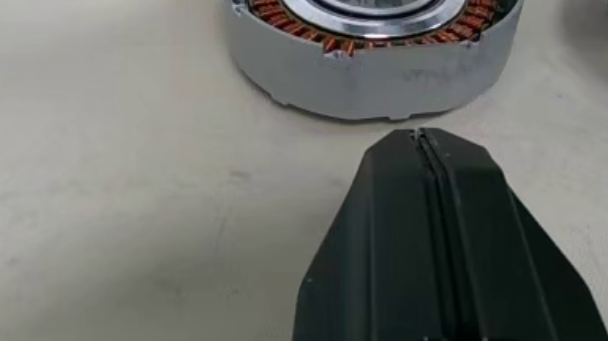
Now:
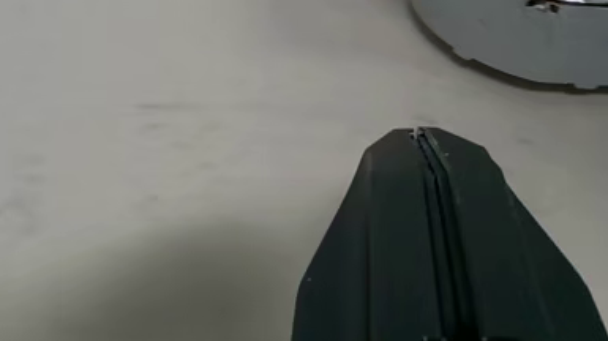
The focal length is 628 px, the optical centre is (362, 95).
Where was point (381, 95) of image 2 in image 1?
[199, 154]
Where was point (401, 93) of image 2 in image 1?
[220, 149]
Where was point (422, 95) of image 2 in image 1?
[241, 147]
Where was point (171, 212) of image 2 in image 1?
out of view
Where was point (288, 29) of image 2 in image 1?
[101, 92]
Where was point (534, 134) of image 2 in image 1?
[352, 174]
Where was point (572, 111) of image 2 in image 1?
hidden
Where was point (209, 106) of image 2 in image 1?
[15, 195]
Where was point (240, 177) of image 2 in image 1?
[50, 272]
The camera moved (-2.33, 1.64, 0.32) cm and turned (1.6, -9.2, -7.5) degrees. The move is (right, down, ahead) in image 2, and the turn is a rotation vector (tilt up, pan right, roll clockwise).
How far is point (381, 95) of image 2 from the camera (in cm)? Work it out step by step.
Same point in image 1: (199, 154)
Lens distortion: small
Corrected for the turn = (199, 154) rotated by (-1.6, 9.2, 7.5) degrees = (295, 155)
Parallax in x = 295 - 381 = -86 px
Pixels from centre = 295 - 362 = -67 px
Depth = (focal length * move right - pixels from centre * move ahead) / parallax = (628 * (-2.33) - (-67) * 0.32) / (-86) = (-1463.24 - (-21.44)) / (-86) = -1441.8 / (-86) = 16.8 cm
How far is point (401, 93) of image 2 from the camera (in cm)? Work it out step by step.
Same point in image 1: (220, 149)
Lens distortion: small
Corrected for the turn = (220, 149) rotated by (-1.6, 9.2, 7.5) degrees = (316, 153)
Parallax in x = 316 - 401 = -85 px
Pixels from centre = 316 - 362 = -46 px
Depth = (focal length * move right - pixels from centre * move ahead) / parallax = (628 * (-2.33) - (-46) * 0.32) / (-85) = (-1463.24 - (-14.72)) / (-85) = -1448.52 / (-85) = 17.0 cm
